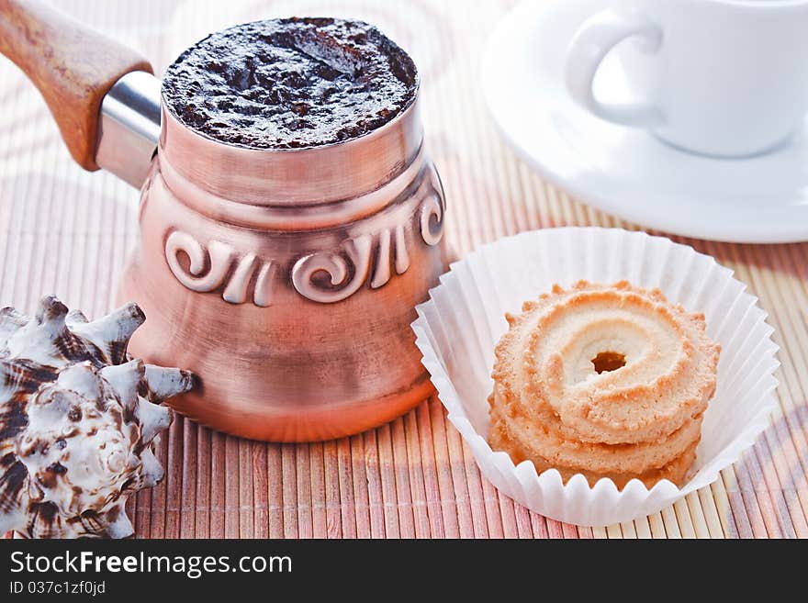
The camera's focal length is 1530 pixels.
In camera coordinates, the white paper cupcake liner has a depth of thirty-five centimetres.
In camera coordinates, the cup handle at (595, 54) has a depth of thirty-seven centimetres.
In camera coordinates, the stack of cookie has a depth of thirty-one centimetres.
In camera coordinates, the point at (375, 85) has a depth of thirty-one centimetres.
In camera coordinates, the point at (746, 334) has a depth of thirty-three centimetres.
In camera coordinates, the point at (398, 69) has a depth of thirty-two centimetres.
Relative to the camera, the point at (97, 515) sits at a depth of thirty centimetres.
